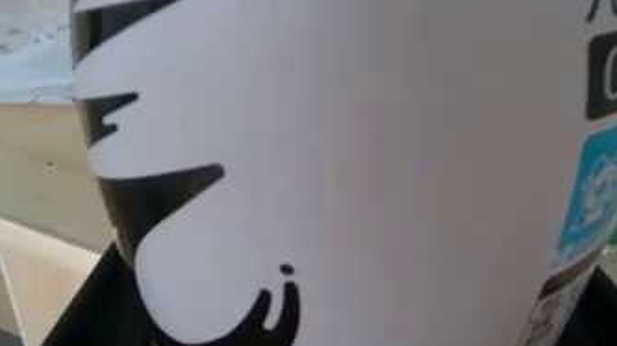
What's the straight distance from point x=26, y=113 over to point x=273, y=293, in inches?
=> 15.7
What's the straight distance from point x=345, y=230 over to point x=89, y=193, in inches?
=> 12.3
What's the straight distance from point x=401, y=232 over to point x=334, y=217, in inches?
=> 0.3
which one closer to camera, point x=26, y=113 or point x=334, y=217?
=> point x=334, y=217
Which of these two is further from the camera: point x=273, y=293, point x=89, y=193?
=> point x=89, y=193
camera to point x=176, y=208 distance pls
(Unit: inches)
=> 2.7
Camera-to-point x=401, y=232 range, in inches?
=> 2.5
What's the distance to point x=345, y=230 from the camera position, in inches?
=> 2.5
